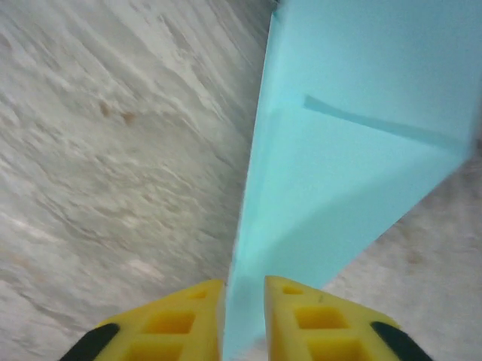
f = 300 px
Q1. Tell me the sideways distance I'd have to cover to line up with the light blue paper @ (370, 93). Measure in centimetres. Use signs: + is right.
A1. 5.9

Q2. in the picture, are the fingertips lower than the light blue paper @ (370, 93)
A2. yes

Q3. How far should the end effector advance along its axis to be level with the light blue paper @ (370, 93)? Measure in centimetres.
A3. 7.0

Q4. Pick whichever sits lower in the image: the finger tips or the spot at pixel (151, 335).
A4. the spot at pixel (151, 335)

